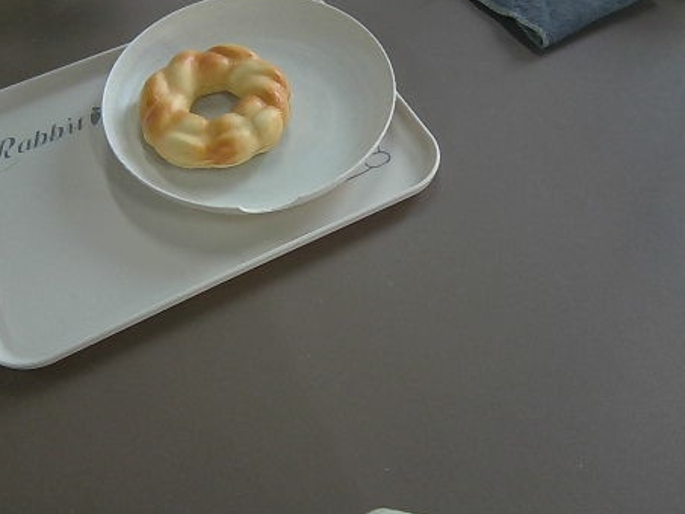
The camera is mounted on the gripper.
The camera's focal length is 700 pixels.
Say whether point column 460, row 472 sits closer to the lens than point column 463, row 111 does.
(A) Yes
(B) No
A
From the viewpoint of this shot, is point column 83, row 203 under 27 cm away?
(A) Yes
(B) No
B
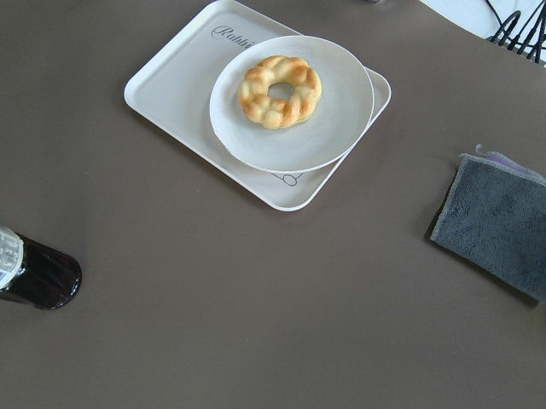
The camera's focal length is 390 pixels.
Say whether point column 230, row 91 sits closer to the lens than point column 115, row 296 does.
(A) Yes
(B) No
B
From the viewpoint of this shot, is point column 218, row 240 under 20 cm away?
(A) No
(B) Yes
A
